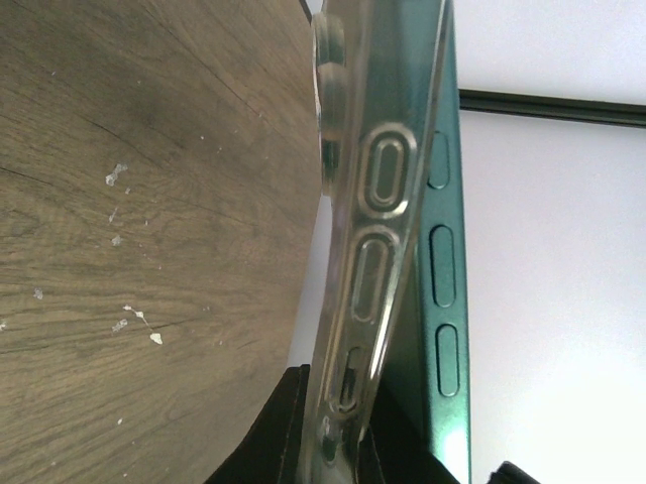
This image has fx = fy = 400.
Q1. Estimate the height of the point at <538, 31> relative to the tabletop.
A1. 30.3 cm.

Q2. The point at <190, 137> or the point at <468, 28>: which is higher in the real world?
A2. The point at <468, 28>.

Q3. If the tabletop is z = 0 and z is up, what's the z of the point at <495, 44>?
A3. 25.4 cm.

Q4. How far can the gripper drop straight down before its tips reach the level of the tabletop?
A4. 19.5 cm.

